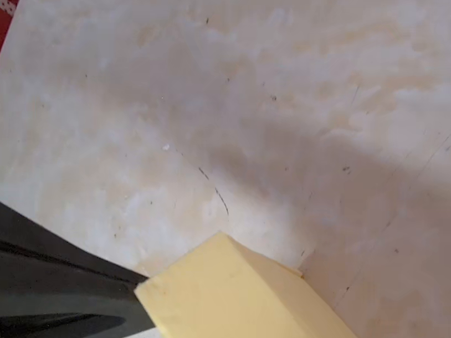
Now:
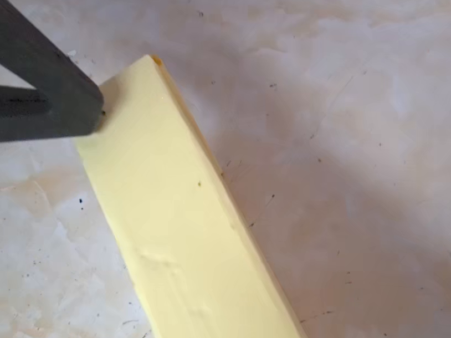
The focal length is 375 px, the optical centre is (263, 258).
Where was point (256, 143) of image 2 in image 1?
[329, 232]
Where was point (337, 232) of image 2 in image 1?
[417, 333]
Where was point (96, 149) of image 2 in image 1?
[164, 314]
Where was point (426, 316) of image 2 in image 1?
out of view
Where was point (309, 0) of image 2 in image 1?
[383, 70]
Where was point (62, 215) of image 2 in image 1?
hidden
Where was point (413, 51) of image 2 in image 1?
out of view
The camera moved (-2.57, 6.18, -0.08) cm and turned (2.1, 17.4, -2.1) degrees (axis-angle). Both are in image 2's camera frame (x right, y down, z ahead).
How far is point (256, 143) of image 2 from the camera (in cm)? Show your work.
Same point in image 1: (329, 232)
Lens distortion: small, but non-square pixels can throw off triangulation
Estimated depth ≈ 23.8 cm
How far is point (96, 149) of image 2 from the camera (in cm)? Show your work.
Same point in image 1: (164, 314)
Lens distortion: small, but non-square pixels can throw off triangulation
Estimated depth ≈ 13.6 cm
